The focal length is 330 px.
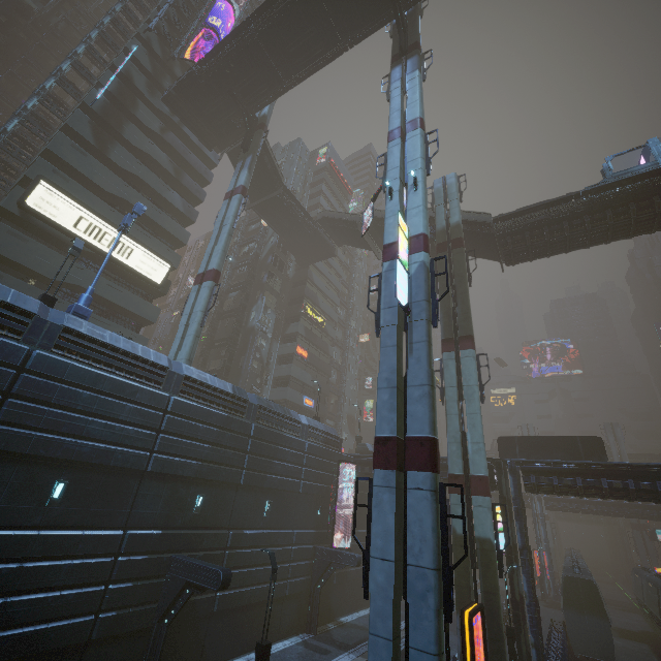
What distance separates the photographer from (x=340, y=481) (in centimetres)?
2870

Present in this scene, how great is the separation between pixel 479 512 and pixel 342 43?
116 feet

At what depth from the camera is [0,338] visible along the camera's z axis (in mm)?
11859

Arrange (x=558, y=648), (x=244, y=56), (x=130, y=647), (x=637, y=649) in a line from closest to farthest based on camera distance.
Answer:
1. (x=130, y=647)
2. (x=558, y=648)
3. (x=244, y=56)
4. (x=637, y=649)

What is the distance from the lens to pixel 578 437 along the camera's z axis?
2752 cm

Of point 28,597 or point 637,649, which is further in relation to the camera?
point 637,649

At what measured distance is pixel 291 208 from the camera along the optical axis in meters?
39.1

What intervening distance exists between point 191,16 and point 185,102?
53.4 ft

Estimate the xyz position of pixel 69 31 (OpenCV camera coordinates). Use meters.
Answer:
(-42.31, -48.51, 53.62)

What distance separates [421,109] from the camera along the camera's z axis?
19578 millimetres

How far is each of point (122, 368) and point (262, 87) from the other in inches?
1133

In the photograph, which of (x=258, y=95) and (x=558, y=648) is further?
(x=258, y=95)

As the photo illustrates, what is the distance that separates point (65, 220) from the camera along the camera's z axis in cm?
2412

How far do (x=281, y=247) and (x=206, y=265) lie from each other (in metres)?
21.8

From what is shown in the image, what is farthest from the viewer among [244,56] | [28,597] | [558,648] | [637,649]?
[637,649]

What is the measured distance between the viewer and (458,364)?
2236 cm

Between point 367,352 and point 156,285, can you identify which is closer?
point 156,285

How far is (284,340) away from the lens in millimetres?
44594

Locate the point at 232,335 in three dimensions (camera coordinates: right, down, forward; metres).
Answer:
(-11.12, 0.53, 37.66)

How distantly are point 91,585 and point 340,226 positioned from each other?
36.0m

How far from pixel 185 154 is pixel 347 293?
120ft

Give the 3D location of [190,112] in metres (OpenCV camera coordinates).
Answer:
(-13.87, -21.65, 32.75)

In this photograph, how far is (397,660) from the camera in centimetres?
915
